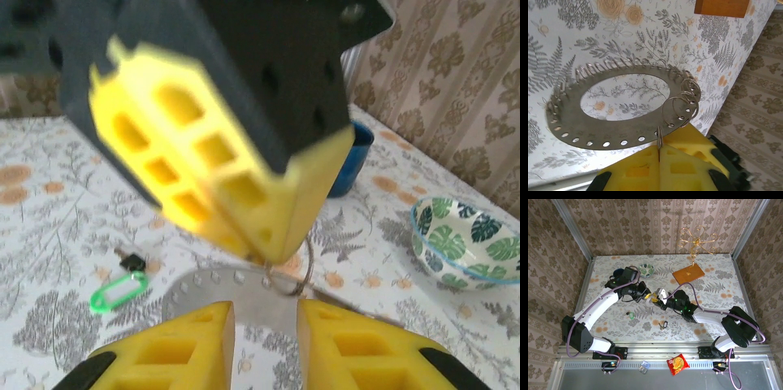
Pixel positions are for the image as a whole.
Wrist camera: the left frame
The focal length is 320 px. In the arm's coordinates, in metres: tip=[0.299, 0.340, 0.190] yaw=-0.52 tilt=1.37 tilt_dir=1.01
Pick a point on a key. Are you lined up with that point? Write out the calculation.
Key: at (119, 291)
Going straight down, the gripper lands at: (266, 315)
Gap right in the image ~ -0.097 m
Gap up in the image ~ 0.117 m
Image right, in the arm's axes = (cos(yaw), sin(yaw)) = (cos(-0.52), sin(-0.52)) = (0.868, -0.497)
Image up, in the arm's axes = (-sin(yaw), cos(yaw)) = (0.497, 0.868)
Move = gap right * image right + gap up * image up = -0.097 * (0.868, -0.497) + 0.117 * (0.497, 0.868) = (-0.026, 0.150) m
New position = tip + move = (0.299, 0.340) + (-0.026, 0.150) = (0.273, 0.490) m
Length of the move = sqrt((-0.026)**2 + 0.150**2) = 0.152 m
Lined up (within 0.02 m)? 0.152 >= 0.02, so no
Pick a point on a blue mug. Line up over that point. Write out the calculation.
Blue mug: at (355, 162)
Going straight down, the gripper lands at: (266, 315)
Gap right in the image ~ 0.138 m
Gap up in the image ~ 0.288 m
Image right, in the arm's axes = (cos(yaw), sin(yaw)) = (cos(-0.52), sin(-0.52)) = (0.868, -0.497)
Image up, in the arm's axes = (-sin(yaw), cos(yaw)) = (0.497, 0.868)
Move = gap right * image right + gap up * image up = 0.138 * (0.868, -0.497) + 0.288 * (0.497, 0.868) = (0.263, 0.181) m
New position = tip + move = (0.299, 0.340) + (0.263, 0.181) = (0.562, 0.521) m
Length of the move = sqrt(0.263**2 + 0.181**2) = 0.319 m
Lined up before moving (within 0.02 m)? 0.319 >= 0.02, so no
